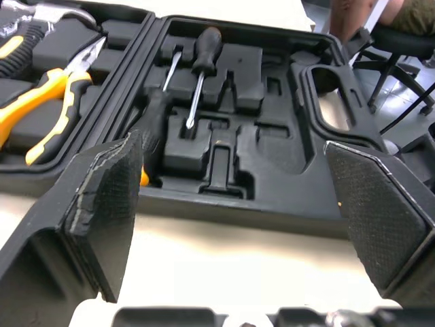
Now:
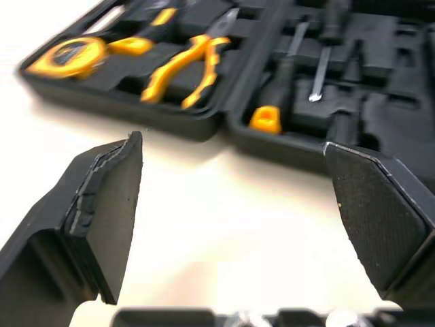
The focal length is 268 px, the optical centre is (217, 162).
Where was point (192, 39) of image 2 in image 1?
[47, 74]
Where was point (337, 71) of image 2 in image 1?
[211, 103]
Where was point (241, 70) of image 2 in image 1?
[104, 109]
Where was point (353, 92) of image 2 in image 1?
[228, 124]
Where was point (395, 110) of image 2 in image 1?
[269, 140]
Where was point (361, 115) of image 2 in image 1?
[236, 149]
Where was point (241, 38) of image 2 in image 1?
[107, 72]
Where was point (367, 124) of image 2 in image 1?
[241, 160]
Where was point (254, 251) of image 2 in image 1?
out of view
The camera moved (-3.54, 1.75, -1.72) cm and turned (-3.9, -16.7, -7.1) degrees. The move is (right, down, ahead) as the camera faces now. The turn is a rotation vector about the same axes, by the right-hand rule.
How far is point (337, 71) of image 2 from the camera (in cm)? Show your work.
Match in image 1: (211, 103)
Lens distortion: small
With the camera's turn undone = (211, 103) rotated by (3.9, 16.7, 7.1) degrees = (301, 85)
Parallax in x = 301 − 337 = -36 px
Pixels from centre = 301 − 217 = 84 px
Depth = (focal length × move right − pixels from centre × move ahead) ÷ parallax = (268 × (-3.54) − 84 × (-1.72)) ÷ (-36) = (-948.72 − (-144.48)) ÷ (-36) = -804.24 ÷ (-36) = 22.3 cm
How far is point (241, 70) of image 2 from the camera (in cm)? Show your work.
Match in image 1: (104, 109)
Lens distortion: small
With the camera's turn undone = (104, 109) rotated by (3.9, 16.7, 7.1) degrees = (195, 86)
Parallax in x = 195 − 241 = -46 px
Pixels from centre = 195 − 217 = -22 px
Depth = (focal length × move right − pixels from centre × move ahead) ÷ parallax = (268 × (-3.54) − (-22) × (-1.72)) ÷ (-46) = (-948.72 − 37.84) ÷ (-46) = -986.56 ÷ (-46) = 21.4 cm
